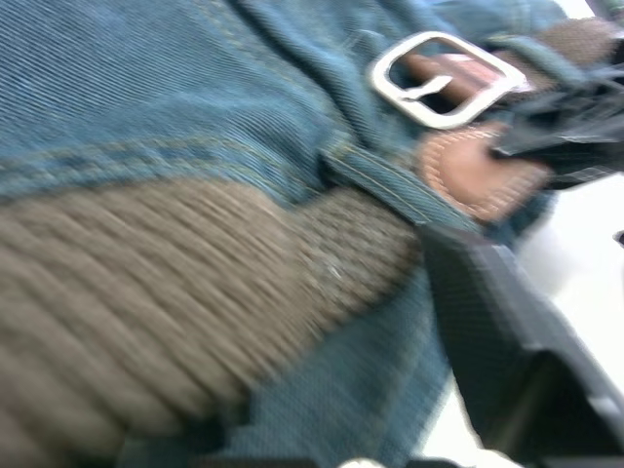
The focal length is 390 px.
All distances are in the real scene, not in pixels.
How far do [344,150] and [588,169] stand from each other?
77mm

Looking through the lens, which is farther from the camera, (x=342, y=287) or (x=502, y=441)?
(x=342, y=287)

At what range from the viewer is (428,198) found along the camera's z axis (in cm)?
9.8

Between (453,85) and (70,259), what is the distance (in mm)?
133

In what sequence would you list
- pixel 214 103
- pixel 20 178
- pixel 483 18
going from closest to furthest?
1. pixel 20 178
2. pixel 214 103
3. pixel 483 18

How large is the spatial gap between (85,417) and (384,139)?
0.110 m

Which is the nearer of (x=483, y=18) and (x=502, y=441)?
(x=502, y=441)

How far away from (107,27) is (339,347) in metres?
0.110

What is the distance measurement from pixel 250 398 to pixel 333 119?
86 millimetres

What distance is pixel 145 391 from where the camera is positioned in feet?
0.232

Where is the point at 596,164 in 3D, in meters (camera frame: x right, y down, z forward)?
(0.088, -0.021, 0.116)

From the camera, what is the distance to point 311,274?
0.312 ft

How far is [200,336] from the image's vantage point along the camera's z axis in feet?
0.247

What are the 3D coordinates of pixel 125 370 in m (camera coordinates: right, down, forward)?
(-0.034, 0.026, 0.071)

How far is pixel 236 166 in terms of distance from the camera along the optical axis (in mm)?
96

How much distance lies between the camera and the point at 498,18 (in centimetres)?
20.2

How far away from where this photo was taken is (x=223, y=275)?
78 millimetres

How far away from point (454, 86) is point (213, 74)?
0.282 ft

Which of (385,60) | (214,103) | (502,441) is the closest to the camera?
(502,441)

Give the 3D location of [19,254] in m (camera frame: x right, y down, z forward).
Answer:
(-0.059, 0.005, 0.078)

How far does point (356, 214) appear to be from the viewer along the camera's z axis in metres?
0.107

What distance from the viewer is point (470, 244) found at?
0.076m

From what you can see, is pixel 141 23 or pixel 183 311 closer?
pixel 183 311
